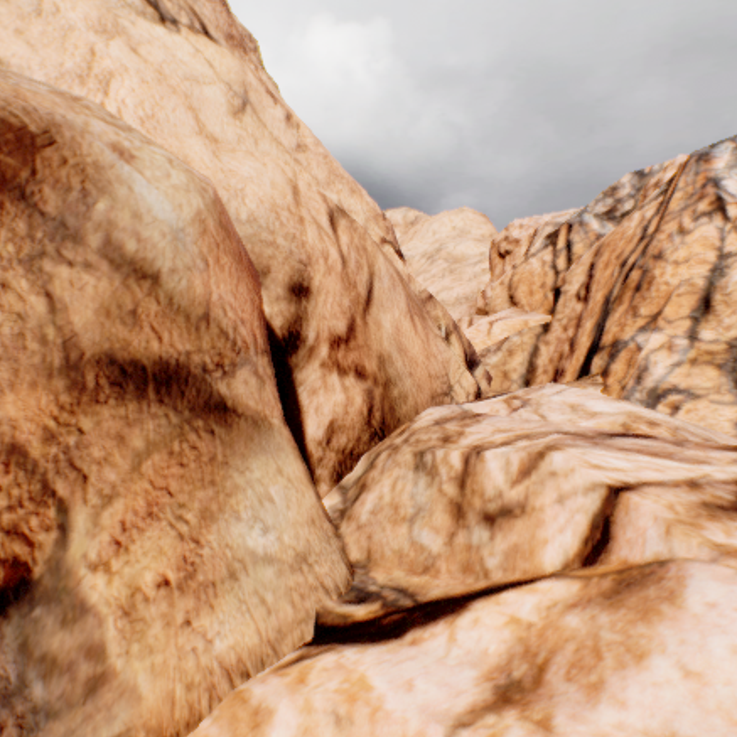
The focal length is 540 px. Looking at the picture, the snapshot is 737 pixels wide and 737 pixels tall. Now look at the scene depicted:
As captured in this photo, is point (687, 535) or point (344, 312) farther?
point (344, 312)

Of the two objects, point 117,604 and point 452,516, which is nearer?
point 117,604

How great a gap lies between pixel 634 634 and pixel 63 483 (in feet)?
11.7

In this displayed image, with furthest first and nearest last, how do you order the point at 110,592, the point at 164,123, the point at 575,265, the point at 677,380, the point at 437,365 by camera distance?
the point at 575,265
the point at 677,380
the point at 437,365
the point at 164,123
the point at 110,592

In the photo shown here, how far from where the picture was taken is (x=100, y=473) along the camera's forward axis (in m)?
3.94

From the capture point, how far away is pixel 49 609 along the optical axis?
331 centimetres

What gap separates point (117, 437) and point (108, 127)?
8.89 ft

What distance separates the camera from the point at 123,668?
350cm

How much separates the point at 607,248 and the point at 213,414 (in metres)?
21.3

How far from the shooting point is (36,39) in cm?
710

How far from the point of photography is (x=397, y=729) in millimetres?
2890

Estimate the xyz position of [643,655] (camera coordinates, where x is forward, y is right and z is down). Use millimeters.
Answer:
(2710, 1374, 1417)

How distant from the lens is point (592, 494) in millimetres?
3948

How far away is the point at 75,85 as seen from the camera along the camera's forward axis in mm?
6906

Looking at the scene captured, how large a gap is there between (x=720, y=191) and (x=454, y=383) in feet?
37.1

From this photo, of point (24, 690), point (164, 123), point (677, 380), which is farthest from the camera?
point (677, 380)

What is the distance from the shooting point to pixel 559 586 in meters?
3.55

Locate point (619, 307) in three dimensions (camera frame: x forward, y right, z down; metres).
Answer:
(17.40, 8.33, -2.04)

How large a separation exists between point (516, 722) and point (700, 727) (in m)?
0.80

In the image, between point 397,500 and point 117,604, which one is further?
point 397,500

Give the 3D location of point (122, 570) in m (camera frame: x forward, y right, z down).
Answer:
(3.73, -1.62, 1.33)

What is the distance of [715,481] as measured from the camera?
4.00m

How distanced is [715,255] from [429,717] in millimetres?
15422
